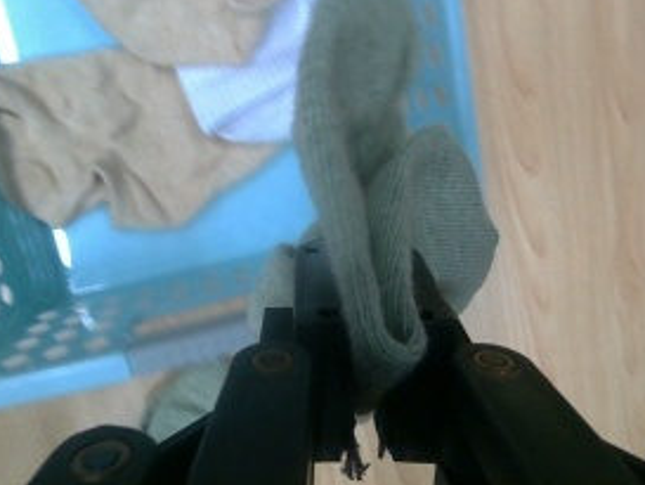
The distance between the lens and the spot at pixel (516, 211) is 30.2 cm.
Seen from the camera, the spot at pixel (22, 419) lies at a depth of 25.6 cm.
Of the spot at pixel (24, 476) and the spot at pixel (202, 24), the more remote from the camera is the spot at pixel (24, 476).
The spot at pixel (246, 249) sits 26.5 cm from the camera.
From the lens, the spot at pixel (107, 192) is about 23.5 cm away.
